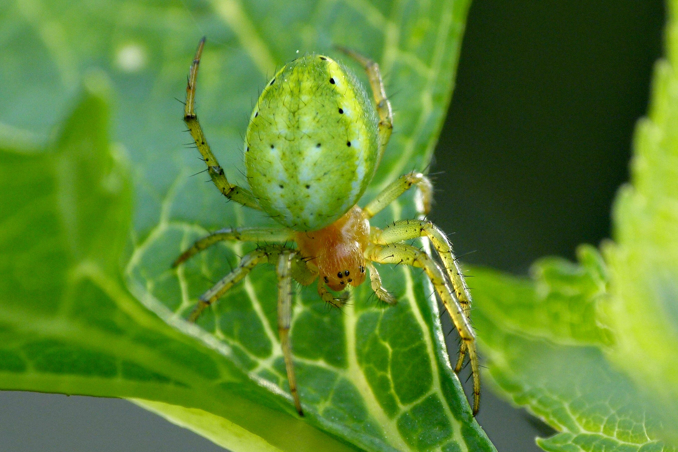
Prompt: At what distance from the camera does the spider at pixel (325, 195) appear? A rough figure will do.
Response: 0.03 m.

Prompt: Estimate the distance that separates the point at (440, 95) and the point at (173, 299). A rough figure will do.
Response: 0.01 m.

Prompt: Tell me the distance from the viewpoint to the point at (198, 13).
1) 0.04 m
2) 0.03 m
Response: 2)

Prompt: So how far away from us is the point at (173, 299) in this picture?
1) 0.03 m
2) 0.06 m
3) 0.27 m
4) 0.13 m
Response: 1)

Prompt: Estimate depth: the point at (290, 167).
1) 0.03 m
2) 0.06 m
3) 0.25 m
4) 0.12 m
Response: 1)

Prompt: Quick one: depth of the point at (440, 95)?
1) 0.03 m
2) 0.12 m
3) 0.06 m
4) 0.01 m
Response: 1)

